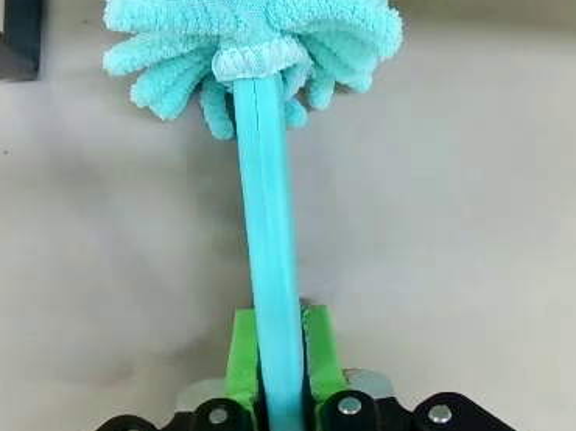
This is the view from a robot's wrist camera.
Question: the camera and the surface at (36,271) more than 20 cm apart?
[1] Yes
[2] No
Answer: 2

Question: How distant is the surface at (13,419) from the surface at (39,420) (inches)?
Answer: 0.3 in

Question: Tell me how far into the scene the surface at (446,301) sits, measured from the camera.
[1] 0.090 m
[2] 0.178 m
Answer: 2

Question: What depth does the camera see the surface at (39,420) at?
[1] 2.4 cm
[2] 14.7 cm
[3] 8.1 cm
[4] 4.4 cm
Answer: 2

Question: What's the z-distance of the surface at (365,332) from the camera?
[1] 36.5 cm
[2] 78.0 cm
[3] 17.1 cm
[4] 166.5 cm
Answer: 3

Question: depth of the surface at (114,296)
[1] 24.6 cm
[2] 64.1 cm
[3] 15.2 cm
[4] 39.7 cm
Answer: 3

